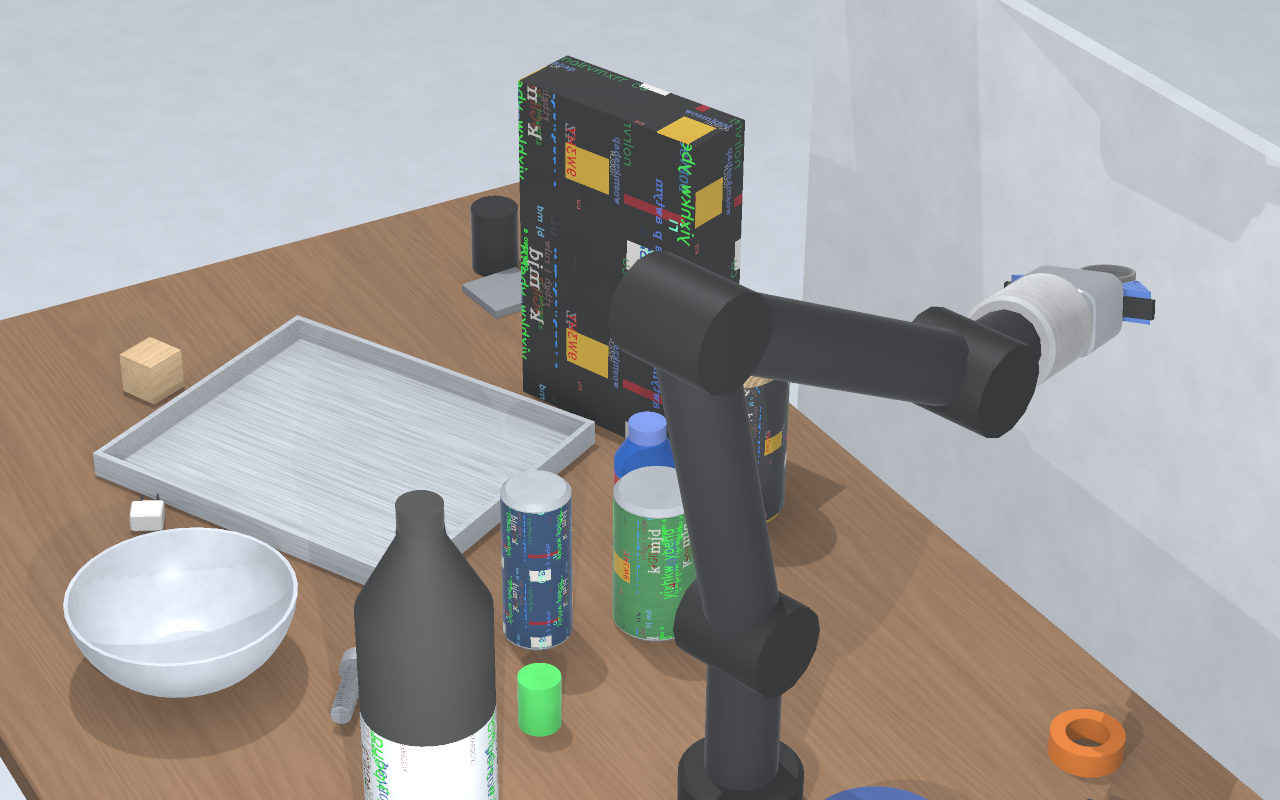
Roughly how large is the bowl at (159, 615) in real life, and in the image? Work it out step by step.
True size ≈ 16.7 cm
Edges: (69, 628), (296, 596)
Size in pixels = √((296 - 69)² + (628 - 596)²) = 229 px
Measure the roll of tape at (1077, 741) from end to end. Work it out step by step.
True size ≈ 5.3 cm
Edges: (1049, 737), (1123, 748)
Size in pixels = √((1123 - 1049)² + (748 - 737)²) = 75 px
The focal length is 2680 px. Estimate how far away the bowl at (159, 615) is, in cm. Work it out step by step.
Depth = focal length · true size / size in pixels = 2680 · 16.7 / 229 = 195.4 cm
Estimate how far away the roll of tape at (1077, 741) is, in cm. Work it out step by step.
Depth = focal length · true size / size in pixels = 2680 · 5.3 / 75 = 189.4 cm
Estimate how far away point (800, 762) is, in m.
1.872
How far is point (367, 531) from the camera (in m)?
2.153
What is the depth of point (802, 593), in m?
2.093
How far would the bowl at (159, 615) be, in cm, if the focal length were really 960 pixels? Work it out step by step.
Depth = focal length · true size / size in pixels = 960 · 16.7 / 229 = 70.0 cm
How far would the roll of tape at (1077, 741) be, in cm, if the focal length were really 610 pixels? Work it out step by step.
Depth = focal length · true size / size in pixels = 610 · 5.3 / 75 = 43.1 cm
